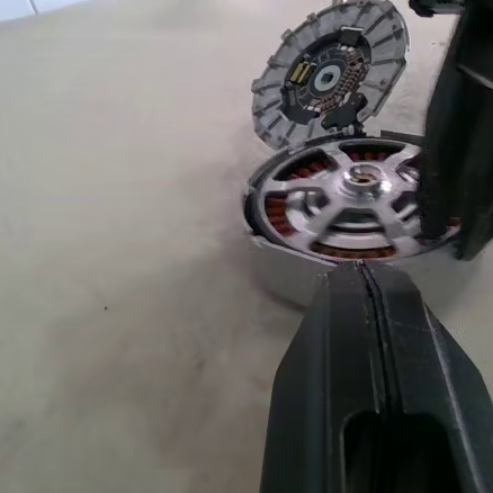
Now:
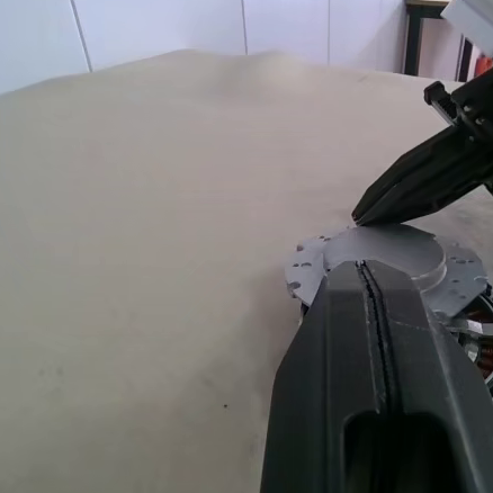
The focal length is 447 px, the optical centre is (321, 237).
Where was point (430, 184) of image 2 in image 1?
moved
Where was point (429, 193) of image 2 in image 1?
moved
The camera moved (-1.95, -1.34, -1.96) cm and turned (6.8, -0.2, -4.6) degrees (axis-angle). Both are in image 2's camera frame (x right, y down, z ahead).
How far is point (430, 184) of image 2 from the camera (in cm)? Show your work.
Match in image 1: it moved, so can't triangulate
Estimated depth ≈ 20.8 cm
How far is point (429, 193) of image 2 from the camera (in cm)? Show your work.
Match in image 1: it moved, so can't triangulate
Estimated depth ≈ 20.9 cm
